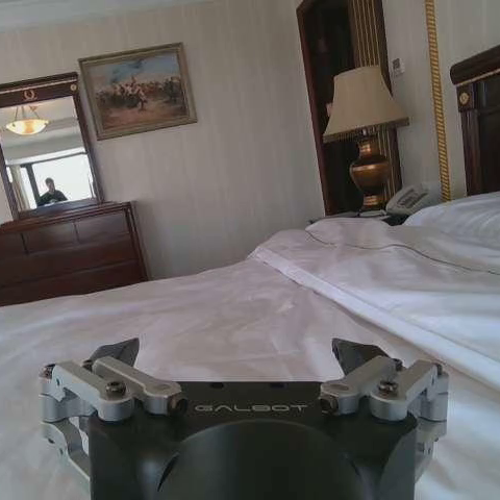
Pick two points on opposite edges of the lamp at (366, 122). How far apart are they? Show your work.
True size ≈ 57.9 cm
Opposite edges: (355, 184), (377, 67)
Size in pixels = √((377 − 355)² + (184 − 67)²) = 119 px
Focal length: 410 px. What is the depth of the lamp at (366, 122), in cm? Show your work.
Depth = focal length × true size / size in pixels = 410 × 57.9 / 119 = 199.5 cm
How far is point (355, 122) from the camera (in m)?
1.992
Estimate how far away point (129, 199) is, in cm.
324.4
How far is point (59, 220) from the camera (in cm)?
273.9
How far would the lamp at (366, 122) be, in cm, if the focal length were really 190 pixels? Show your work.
Depth = focal length × true size / size in pixels = 190 × 57.9 / 119 = 92.4 cm
